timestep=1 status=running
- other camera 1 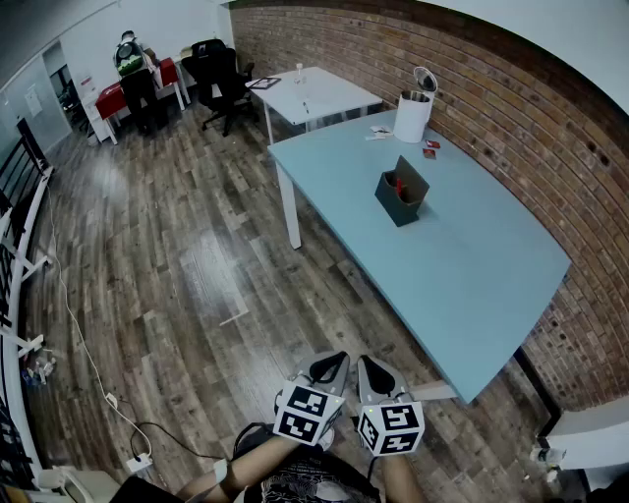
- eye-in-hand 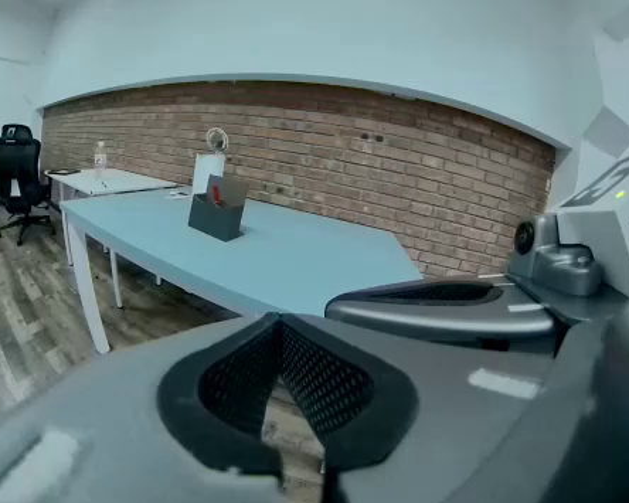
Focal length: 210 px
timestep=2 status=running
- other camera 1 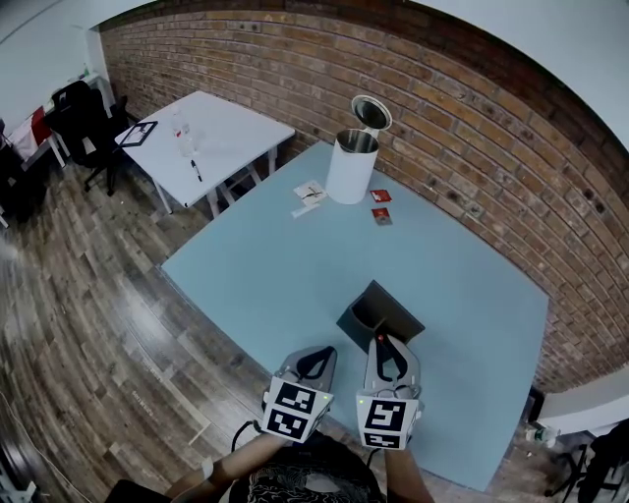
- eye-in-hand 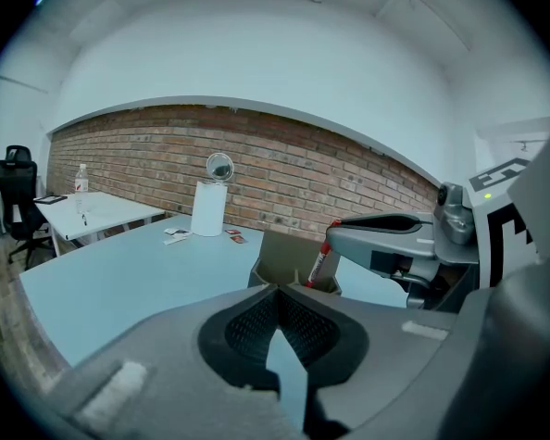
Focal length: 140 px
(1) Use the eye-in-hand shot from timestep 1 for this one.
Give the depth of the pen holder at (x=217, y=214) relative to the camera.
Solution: 0.516 metres.
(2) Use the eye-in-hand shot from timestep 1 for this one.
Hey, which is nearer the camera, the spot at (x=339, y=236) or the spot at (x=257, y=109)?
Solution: The spot at (x=339, y=236).
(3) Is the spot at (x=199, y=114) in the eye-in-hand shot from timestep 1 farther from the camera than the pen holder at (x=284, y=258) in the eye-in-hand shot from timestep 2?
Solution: Yes.
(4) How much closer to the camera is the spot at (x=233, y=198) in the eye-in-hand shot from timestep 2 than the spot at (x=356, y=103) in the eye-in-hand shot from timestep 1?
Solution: 0.131 metres.
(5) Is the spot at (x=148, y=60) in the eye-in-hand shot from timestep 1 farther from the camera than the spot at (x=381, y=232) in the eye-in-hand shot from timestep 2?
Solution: Yes.
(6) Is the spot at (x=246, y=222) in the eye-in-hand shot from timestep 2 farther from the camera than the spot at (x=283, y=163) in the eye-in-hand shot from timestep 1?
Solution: No.
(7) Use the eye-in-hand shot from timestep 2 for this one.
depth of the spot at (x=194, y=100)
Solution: 0.553 metres.
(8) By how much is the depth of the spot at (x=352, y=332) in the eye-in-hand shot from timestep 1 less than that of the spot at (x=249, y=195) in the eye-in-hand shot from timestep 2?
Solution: 0.654 metres.
